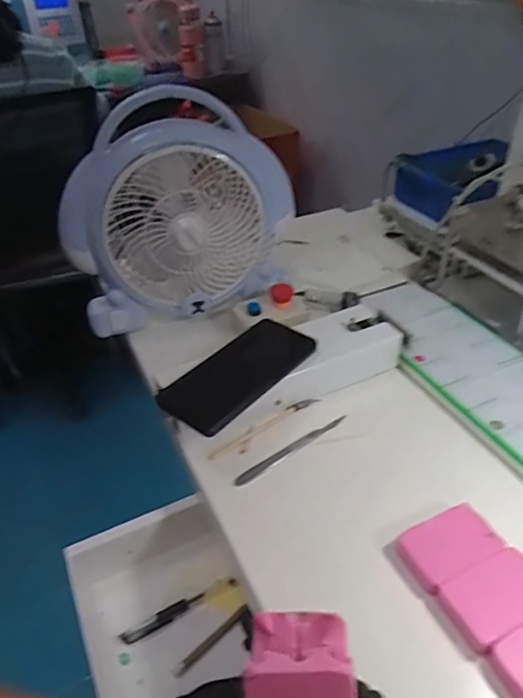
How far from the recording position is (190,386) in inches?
20.15

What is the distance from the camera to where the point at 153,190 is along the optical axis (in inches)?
22.53

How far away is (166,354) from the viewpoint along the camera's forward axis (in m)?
0.703

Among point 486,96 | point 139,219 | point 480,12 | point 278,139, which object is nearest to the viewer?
point 139,219

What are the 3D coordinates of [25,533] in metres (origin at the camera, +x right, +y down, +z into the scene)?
(-0.737, 0.575, 1.640)

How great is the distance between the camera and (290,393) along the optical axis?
1.747 feet

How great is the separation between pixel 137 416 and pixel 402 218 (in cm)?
106.6

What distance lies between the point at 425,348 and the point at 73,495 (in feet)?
4.532

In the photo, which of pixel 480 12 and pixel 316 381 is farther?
pixel 480 12

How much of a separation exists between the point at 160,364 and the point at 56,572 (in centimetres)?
126.8

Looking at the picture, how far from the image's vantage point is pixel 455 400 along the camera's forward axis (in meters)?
0.538

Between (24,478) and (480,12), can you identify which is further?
(24,478)

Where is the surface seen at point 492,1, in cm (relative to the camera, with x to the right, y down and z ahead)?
(51.9, -78.1, 119.4)

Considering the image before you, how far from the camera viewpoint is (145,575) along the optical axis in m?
0.521

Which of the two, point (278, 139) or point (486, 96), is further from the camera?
point (278, 139)

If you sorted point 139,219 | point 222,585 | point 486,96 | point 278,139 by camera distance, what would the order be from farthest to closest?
1. point 278,139
2. point 486,96
3. point 139,219
4. point 222,585

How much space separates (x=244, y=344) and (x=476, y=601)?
1.012ft

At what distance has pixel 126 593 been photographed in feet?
1.663

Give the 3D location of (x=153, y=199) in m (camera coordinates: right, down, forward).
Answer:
(-0.118, -0.163, 0.576)

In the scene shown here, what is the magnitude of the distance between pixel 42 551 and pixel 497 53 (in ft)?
6.179

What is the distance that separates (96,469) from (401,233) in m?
1.221

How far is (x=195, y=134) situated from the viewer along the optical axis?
0.566 metres

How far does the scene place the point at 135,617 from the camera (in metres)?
0.490
